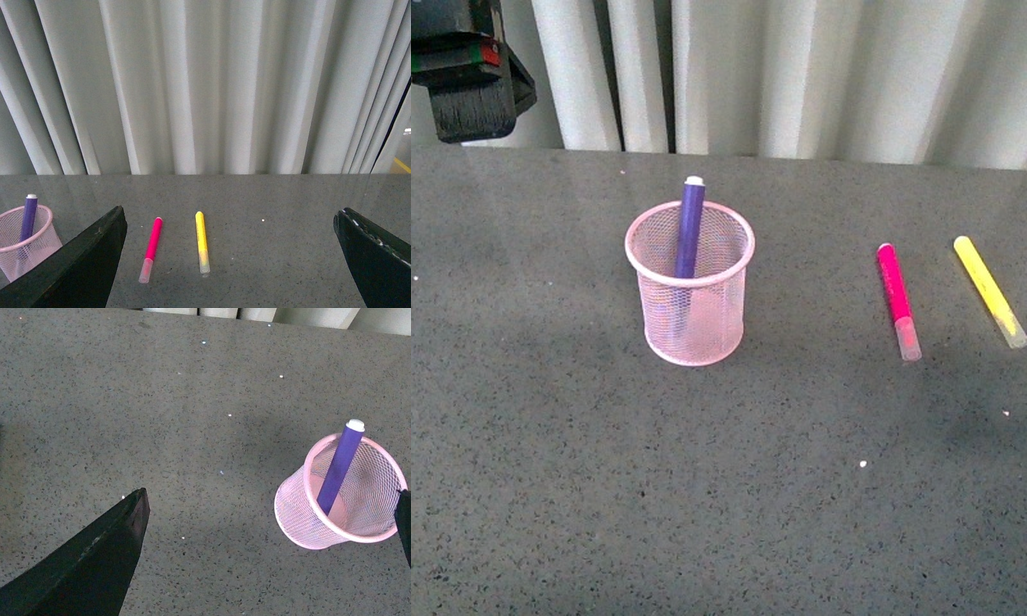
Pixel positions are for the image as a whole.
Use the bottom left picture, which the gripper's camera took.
how far sideways is the cup at column 303, row 521 from the tool tip
Answer in m. Reply in plain English.
0.042m right, approximately.
How much reach is still needed along the approach axis to get level with the cup at column 303, row 521, in m? Reply in plain English.
About 0.105m along the axis.
Estimate the vertical offset, in the gripper frame, from the end-effector axis to the cup at column 303, row 521. Answer in m. Reply in plain English.
0.114m down in the tool frame.
